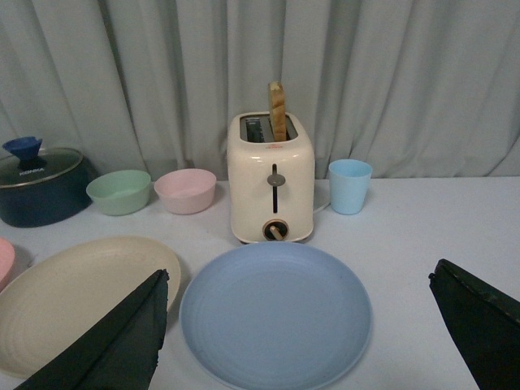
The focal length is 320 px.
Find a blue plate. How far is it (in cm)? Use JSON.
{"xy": [275, 314], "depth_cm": 39.6}
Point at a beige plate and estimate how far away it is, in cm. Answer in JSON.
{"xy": [77, 296], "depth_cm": 42.7}
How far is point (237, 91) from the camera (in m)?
0.580
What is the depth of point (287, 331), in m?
0.376
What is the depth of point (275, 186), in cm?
43.5
